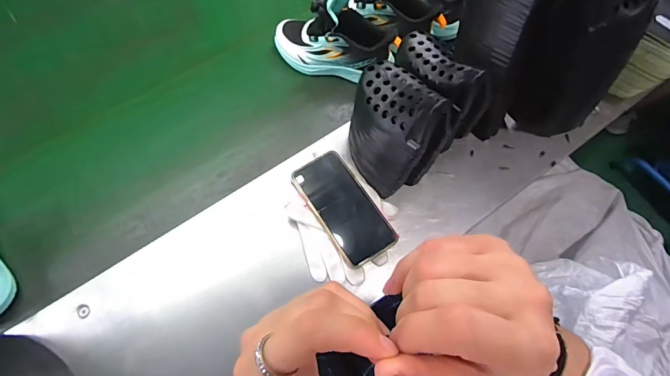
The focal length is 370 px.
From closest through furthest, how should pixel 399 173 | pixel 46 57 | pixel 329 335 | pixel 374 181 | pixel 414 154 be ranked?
pixel 329 335 < pixel 414 154 < pixel 399 173 < pixel 374 181 < pixel 46 57

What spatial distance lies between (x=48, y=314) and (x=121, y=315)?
90mm

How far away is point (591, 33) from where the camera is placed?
0.388m

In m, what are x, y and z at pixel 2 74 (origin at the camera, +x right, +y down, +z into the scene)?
(-0.533, -0.182, 0.600)

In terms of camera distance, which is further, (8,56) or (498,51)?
(8,56)

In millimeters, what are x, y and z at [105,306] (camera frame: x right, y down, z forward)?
(-287, 148, 467)

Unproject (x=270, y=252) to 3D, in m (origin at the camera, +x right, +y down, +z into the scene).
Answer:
(-0.086, 0.086, 0.497)

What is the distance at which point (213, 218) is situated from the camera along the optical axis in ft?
1.715

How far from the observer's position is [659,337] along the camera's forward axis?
71.8 cm

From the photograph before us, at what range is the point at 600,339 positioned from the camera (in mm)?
504

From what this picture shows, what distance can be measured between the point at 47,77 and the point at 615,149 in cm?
159.9

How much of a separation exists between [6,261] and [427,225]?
0.566m

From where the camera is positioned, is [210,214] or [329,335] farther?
[210,214]

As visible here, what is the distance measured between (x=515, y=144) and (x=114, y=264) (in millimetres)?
604

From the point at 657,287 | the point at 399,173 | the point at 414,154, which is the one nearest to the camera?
the point at 414,154

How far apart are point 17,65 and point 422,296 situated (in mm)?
744

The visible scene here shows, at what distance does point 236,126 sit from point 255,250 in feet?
0.677

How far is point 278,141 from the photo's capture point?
0.597 meters

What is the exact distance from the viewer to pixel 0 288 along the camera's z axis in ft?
1.532

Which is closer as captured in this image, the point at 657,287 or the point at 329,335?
the point at 329,335

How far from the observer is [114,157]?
561 millimetres

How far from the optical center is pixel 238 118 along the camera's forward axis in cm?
59.2

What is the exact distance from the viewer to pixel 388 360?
0.158 meters
